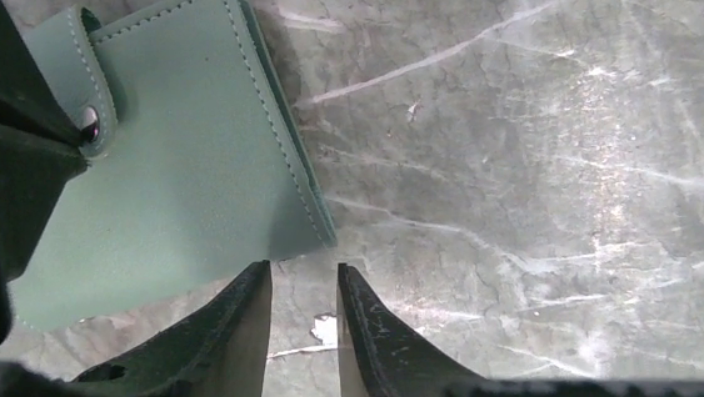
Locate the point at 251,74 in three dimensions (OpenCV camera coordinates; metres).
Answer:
(-0.027, -0.034, 0.147)

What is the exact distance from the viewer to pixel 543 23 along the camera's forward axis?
145 millimetres

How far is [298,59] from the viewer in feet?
0.495

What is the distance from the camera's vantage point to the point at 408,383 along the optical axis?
71mm

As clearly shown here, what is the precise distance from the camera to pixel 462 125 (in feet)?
0.506

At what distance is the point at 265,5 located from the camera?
0.147 meters

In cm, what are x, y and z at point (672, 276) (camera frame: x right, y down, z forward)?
(9.5, 2.3, 16.5)

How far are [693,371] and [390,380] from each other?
14.8cm

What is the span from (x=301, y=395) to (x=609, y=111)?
0.433ft

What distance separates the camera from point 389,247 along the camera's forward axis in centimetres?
16.7

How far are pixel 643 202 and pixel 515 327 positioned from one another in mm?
53

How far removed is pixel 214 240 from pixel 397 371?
4.08 inches

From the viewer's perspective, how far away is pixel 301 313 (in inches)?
6.91

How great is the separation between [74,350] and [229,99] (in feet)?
0.362

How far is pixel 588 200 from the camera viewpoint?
0.159m

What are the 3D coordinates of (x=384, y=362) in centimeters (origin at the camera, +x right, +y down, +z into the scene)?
(0.5, 2.4, 8.0)

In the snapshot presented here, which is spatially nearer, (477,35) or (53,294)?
(477,35)

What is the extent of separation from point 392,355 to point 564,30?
0.105m

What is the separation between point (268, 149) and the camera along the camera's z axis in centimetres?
15.5

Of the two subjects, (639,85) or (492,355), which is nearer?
(639,85)

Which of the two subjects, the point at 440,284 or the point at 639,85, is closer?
the point at 639,85
